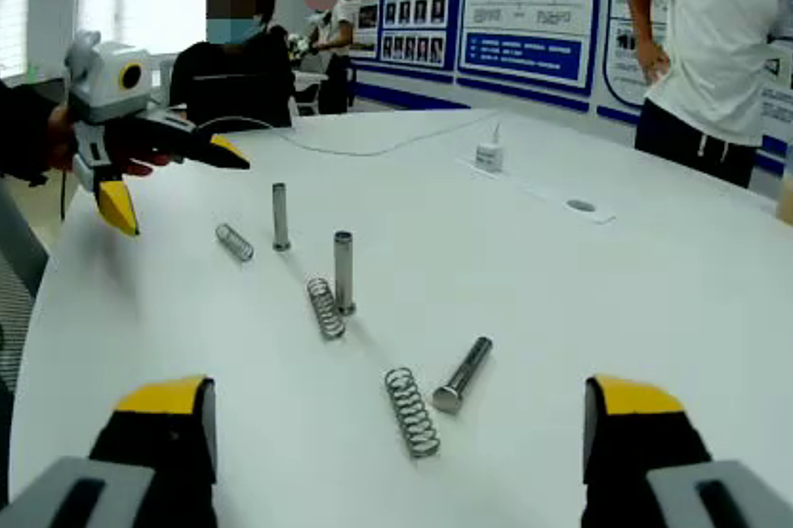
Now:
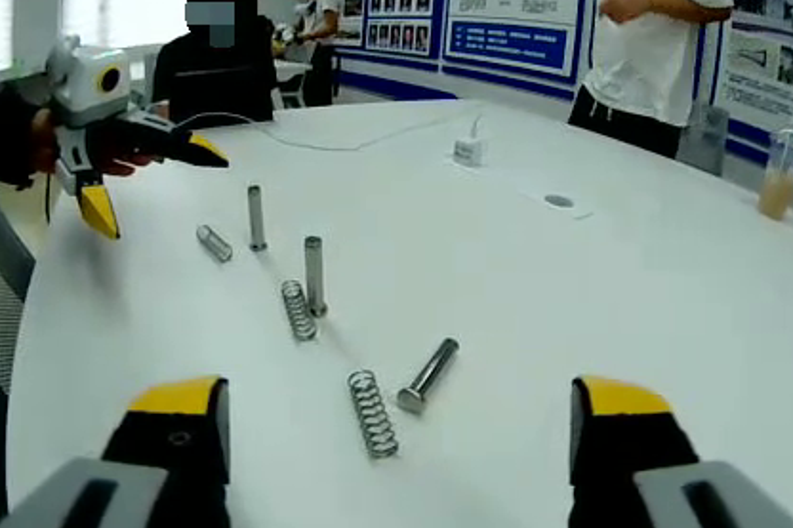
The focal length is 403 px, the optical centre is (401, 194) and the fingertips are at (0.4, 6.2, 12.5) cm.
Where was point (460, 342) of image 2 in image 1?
[494, 340]
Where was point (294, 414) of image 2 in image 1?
[323, 413]
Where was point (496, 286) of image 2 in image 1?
[523, 287]
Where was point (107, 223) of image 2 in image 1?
[126, 219]
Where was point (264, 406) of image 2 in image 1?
[289, 405]
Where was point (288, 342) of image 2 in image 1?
[315, 340]
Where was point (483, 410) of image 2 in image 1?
[518, 409]
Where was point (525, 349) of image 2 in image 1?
[555, 349]
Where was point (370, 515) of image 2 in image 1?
[407, 517]
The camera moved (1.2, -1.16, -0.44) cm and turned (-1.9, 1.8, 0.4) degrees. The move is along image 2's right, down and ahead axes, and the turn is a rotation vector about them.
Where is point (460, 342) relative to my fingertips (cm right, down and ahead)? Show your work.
Same point in image 1: (494, 340)
Lens distortion: too large to triangulate
Estimated depth ≈ 25.4 cm
Right of the camera ≈ 3.9 cm
Down from the camera ≈ 9.8 cm
Offset = (right, down, depth) - fingertips = (3.9, 9.8, 25.4) - (0.4, 6.2, 12.5) = (3.5, 3.6, 12.9) cm
Between the fingers? no
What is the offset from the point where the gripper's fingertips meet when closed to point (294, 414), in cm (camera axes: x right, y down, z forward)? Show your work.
Same point in image 1: (323, 413)
Lens distortion: too large to triangulate
Estimated depth ≈ 18.7 cm
Right of the camera ≈ -5.7 cm
Down from the camera ≈ 11.7 cm
Offset = (right, down, depth) - fingertips = (-5.7, 11.7, 18.7) - (0.4, 6.2, 12.5) = (-6.1, 5.5, 6.2) cm
Between the fingers? no
